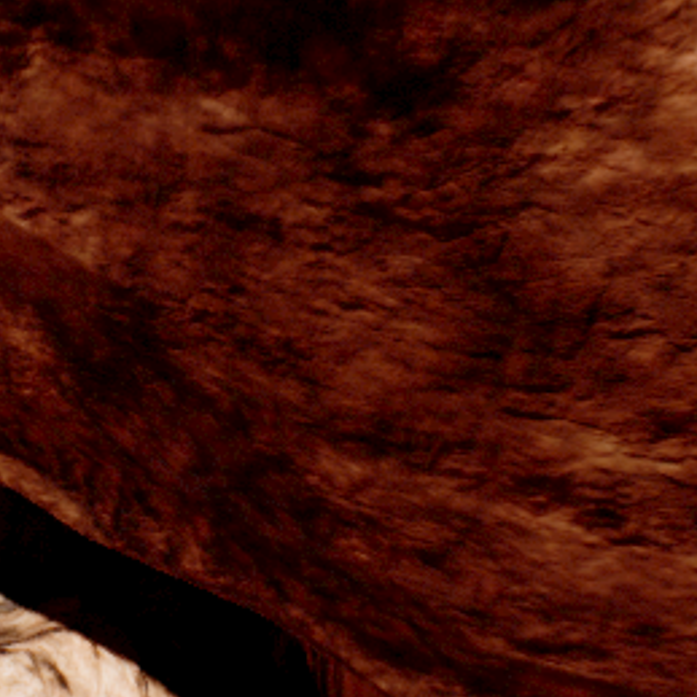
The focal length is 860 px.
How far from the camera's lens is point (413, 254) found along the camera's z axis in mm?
1665

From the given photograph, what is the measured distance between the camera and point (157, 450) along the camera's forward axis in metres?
2.84

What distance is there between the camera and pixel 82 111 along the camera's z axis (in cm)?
167

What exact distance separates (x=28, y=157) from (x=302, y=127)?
656mm

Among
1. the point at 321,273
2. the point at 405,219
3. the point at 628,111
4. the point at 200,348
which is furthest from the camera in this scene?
the point at 200,348

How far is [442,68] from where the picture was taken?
1.36 m

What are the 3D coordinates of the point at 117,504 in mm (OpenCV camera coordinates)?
(-1058, 706, 3754)

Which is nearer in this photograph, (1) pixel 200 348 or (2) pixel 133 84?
(2) pixel 133 84

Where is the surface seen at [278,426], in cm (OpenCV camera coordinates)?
(-20, 21, 229)

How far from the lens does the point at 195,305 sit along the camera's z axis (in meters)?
1.98

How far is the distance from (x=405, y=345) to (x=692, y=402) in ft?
1.78

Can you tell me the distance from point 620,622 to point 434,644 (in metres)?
1.15

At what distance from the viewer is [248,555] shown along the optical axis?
3.54 meters

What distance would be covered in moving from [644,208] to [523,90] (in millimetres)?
276

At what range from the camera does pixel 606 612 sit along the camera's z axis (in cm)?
240

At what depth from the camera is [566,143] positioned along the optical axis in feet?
4.55

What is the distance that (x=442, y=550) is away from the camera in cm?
246

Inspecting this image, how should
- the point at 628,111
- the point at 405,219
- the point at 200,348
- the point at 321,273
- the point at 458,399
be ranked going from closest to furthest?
the point at 628,111
the point at 405,219
the point at 321,273
the point at 458,399
the point at 200,348

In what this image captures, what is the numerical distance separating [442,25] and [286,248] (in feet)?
1.94

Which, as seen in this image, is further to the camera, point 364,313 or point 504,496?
point 504,496

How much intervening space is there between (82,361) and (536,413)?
4.36 ft

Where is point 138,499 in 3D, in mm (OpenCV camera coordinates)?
(-925, 655, 3627)
